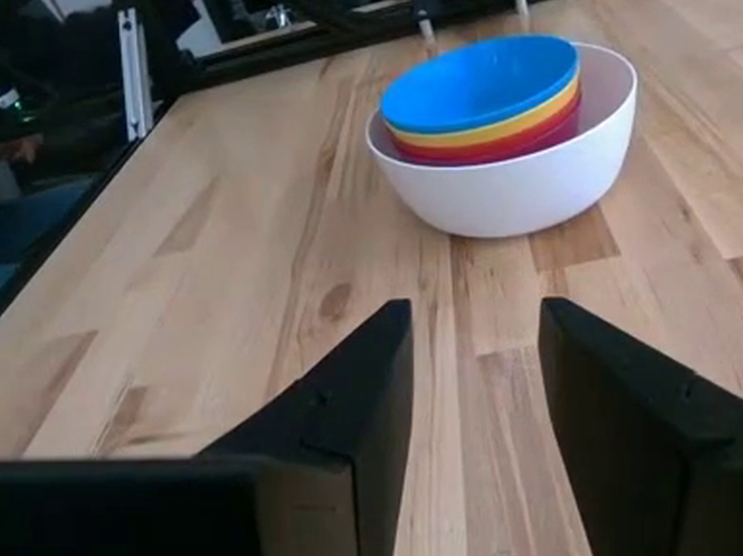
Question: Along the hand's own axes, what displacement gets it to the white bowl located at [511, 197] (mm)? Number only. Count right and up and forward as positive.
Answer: [+33, -49, +211]

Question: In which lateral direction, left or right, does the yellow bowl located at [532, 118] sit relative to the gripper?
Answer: right

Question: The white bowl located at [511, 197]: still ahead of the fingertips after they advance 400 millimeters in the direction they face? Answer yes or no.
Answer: No.

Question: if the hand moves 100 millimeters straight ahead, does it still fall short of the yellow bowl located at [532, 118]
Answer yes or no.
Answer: Yes.

